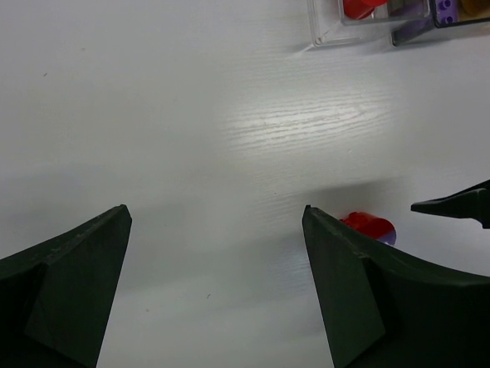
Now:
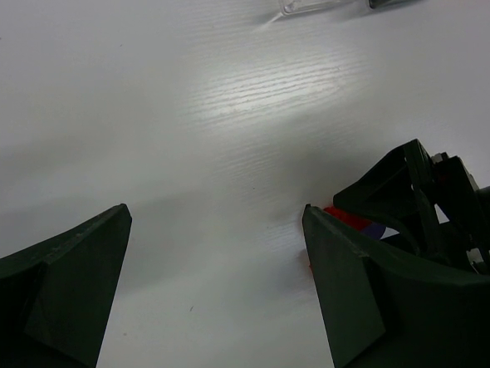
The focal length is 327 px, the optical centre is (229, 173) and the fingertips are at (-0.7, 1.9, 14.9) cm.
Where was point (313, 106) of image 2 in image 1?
[334, 126]
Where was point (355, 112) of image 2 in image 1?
[373, 135]
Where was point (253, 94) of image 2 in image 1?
[282, 111]
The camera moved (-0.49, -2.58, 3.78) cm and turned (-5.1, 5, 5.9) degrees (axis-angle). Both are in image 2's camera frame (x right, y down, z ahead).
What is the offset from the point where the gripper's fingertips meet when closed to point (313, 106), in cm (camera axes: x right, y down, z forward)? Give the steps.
Same point in image 1: (334, 126)
Lens distortion: small
With the camera's turn undone = (334, 126) rotated by (5.1, -5, -5.9) degrees = (298, 88)
Disparity in y = 88 − 106 = -18 px
Pixels from centre = 88 − 173 = -85 px
Depth = (focal length × move down − pixels from centre × move ahead) ÷ disparity = (327 × (-2.58) − (-85) × 3.78) ÷ (-18) = (-843.66 − (-321.3)) ÷ (-18) = -522.36 ÷ (-18) = 29.0 cm
Right of the camera = (x − centre x) × depth ÷ focal length = (313 − 229) × 29.0 ÷ 327 = 7.4 cm
Down from the camera = (y − centre y) × depth ÷ focal length = (106 − 173) × 29.0 ÷ 327 = -5.9 cm
Offset = (right, down, depth) − fingertips = (7.4, -5.9, 29.0) − (-0.7, 1.9, 14.9) = (8.1, -7.8, 14.1) cm
Between the fingers? no
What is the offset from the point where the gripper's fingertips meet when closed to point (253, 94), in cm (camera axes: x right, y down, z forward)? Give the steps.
Same point in image 1: (282, 111)
Lens distortion: small
With the camera's turn undone = (282, 111) rotated by (5.1, -5, -5.9) degrees = (246, 77)
Disparity in y = 77 − 94 = -17 px
Pixels from centre = 77 − 173 = -96 px
Depth = (focal length × move down − pixels from centre × move ahead) ÷ disparity = (327 × (-2.58) − (-96) × 3.78) ÷ (-17) = (-843.66 − (-362.88)) ÷ (-17) = -480.78 ÷ (-17) = 28.3 cm
Right of the camera = (x − centre x) × depth ÷ focal length = (253 − 229) × 28.3 ÷ 327 = 2.1 cm
Down from the camera = (y − centre y) × depth ÷ focal length = (94 − 173) × 28.3 ÷ 327 = -6.8 cm
Offset = (right, down, depth) − fingertips = (2.1, -6.8, 28.3) − (-0.7, 1.9, 14.9) = (2.8, -8.7, 13.4) cm
Between the fingers? no
